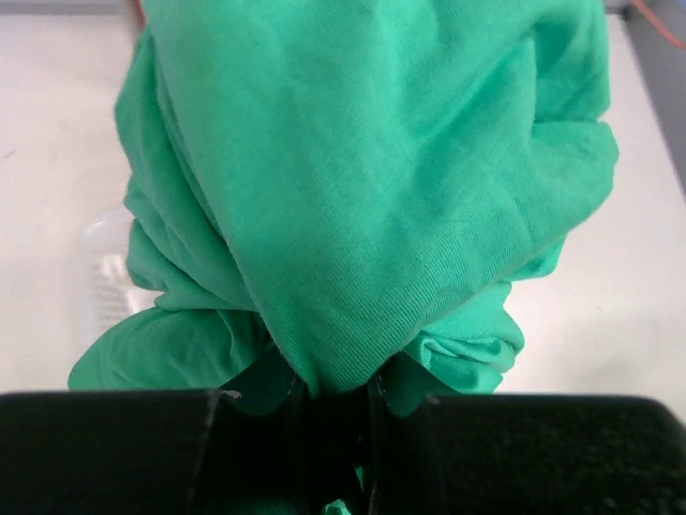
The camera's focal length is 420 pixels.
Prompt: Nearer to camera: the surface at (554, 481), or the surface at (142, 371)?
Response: I'd say the surface at (554, 481).

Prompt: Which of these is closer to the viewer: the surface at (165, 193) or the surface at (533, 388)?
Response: It's the surface at (165, 193).

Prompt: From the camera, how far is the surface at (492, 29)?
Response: I'd estimate 4.2 inches.

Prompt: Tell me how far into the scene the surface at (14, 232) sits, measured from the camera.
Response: Depth: 20.2 inches.

